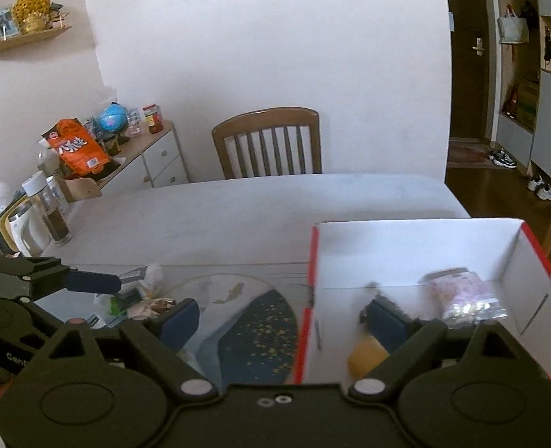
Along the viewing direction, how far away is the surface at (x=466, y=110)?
~92.7 inches
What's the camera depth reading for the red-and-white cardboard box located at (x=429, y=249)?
~13.0 inches
